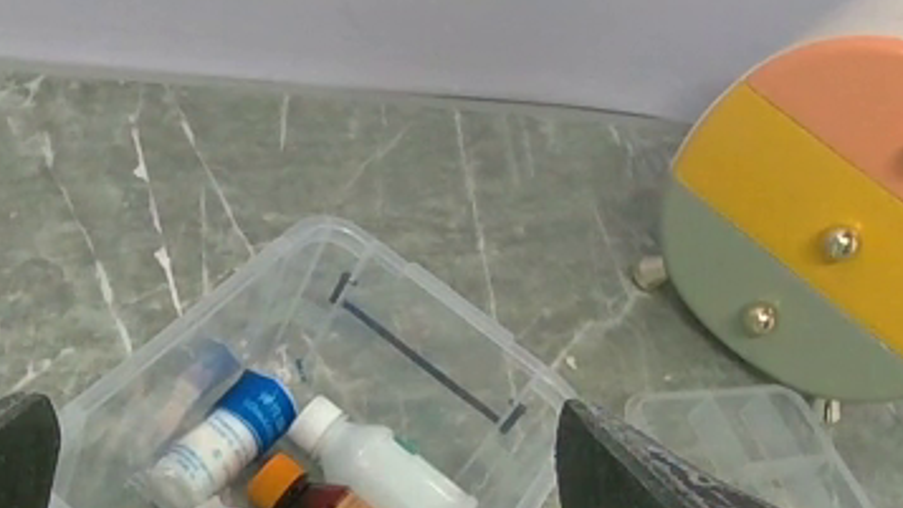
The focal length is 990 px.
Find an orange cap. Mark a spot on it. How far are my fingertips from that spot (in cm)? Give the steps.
Where the fingertips would meet: pixel (349, 429), depth ≈ 14.9 cm
Orange cap: pixel (279, 473), depth ≈ 48.0 cm
Forward = object depth − fingertip depth = 48.0 − 14.9 = 33.1 cm
Right of the fingertips ≈ -3.1 cm
Down from the fingertips ≈ 6.3 cm
Straight-line distance = √(forward² + right² + down²) = √(33.1² + (-3.1)² + 6.3²) = 33.8 cm
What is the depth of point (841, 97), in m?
0.585
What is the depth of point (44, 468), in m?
0.149
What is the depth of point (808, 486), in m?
0.661
